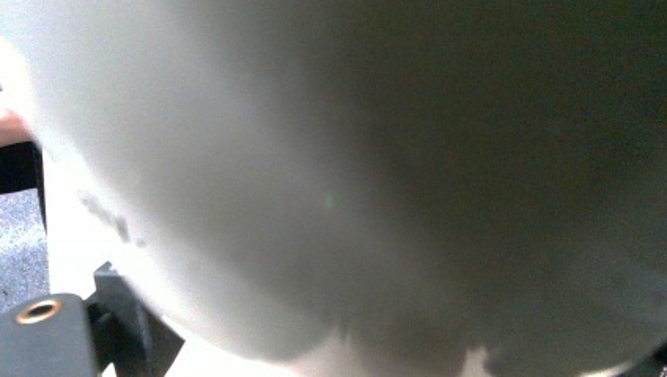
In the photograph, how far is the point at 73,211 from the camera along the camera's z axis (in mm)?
275

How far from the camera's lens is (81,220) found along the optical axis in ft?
0.874

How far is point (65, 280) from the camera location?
8.71 inches
